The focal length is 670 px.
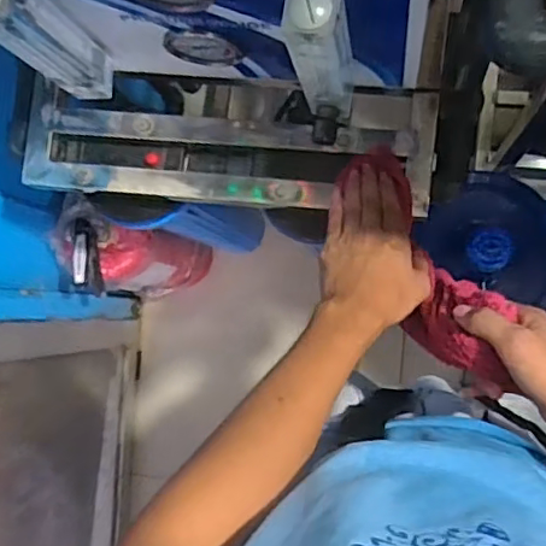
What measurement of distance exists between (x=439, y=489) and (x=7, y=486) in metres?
1.313

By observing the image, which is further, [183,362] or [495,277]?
[183,362]

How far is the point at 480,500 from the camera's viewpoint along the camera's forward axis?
36.9 cm

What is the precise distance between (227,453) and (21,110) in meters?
0.460

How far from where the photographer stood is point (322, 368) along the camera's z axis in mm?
460

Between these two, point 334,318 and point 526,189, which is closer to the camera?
point 334,318

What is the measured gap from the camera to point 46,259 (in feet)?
3.229

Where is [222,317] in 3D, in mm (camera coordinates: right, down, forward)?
(-105, 94, 1416)

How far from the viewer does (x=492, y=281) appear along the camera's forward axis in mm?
980

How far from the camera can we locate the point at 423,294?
0.552 meters

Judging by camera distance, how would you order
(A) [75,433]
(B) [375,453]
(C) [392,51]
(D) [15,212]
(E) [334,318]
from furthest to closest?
(A) [75,433], (D) [15,212], (C) [392,51], (E) [334,318], (B) [375,453]

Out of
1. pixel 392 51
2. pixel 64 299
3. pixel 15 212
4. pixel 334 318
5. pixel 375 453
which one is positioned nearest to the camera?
pixel 375 453

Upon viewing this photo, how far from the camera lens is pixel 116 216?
2.395ft

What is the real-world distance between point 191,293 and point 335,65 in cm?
98.2

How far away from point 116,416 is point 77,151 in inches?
30.16

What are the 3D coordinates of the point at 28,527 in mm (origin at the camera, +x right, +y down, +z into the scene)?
(-516, 537, 1436)

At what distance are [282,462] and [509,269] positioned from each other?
2.175 feet

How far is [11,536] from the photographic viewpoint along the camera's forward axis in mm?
1446

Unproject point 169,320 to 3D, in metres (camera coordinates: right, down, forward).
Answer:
(-0.213, 0.097, 1.397)

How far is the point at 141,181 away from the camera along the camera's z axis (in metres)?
0.670

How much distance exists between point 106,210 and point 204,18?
27.0 centimetres

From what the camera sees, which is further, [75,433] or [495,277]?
[75,433]

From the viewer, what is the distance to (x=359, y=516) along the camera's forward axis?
33.9cm
